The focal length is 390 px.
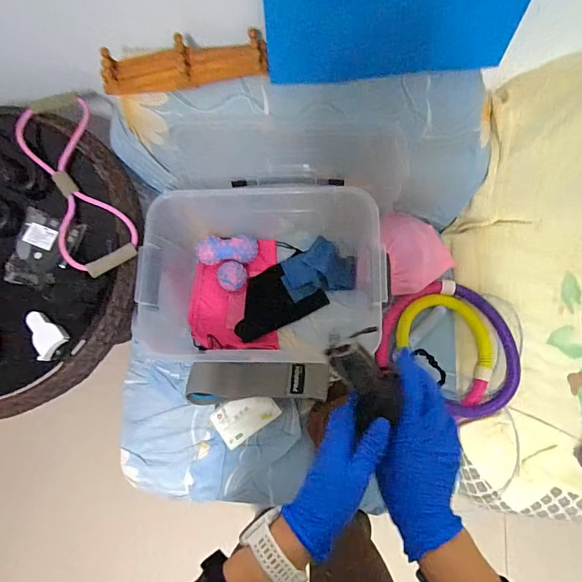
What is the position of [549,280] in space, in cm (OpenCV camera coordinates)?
(60.3, -2.4, 91.0)

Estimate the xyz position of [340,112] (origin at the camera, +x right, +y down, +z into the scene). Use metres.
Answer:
(0.090, -0.326, 0.712)

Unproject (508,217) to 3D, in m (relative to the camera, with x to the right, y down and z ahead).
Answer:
(0.526, -0.179, 0.943)

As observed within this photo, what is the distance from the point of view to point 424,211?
939mm

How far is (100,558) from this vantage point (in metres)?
1.47

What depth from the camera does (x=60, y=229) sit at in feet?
2.40

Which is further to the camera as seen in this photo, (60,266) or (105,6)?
(105,6)

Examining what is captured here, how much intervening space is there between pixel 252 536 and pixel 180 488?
636mm

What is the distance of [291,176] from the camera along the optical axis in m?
0.84

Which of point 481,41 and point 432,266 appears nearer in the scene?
point 481,41

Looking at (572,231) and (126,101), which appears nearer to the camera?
(126,101)

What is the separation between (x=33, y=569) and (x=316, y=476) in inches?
61.97

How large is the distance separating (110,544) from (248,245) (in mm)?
1367

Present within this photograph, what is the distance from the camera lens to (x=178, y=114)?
72.2cm

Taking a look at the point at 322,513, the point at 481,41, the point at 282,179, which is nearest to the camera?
the point at 322,513

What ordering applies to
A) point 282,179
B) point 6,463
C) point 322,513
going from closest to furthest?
point 322,513 → point 282,179 → point 6,463

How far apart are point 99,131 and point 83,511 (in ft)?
4.49

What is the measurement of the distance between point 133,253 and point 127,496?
1.26 m

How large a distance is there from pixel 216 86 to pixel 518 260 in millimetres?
766

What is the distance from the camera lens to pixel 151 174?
2.767 ft

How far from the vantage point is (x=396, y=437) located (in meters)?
0.37

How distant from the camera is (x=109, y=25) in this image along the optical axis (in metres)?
1.78

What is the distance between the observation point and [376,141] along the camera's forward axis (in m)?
0.74
